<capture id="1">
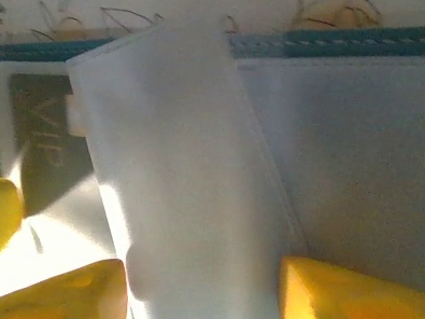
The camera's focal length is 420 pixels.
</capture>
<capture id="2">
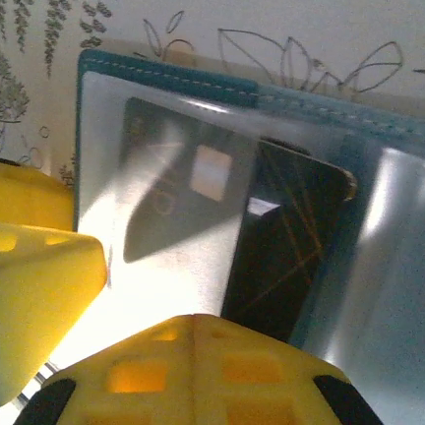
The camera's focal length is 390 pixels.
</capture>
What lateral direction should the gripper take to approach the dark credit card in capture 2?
Right.
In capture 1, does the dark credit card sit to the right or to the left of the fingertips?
Left.
